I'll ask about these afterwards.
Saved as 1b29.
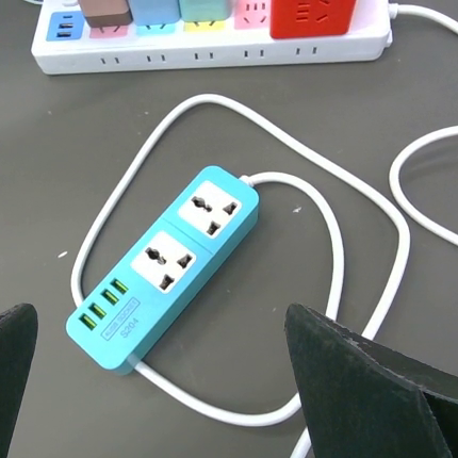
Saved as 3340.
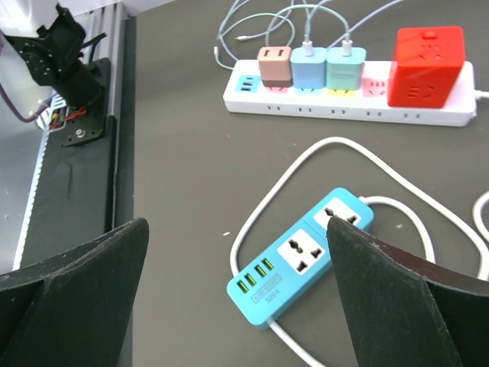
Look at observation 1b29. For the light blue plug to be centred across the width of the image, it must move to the right.
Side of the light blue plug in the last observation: right.
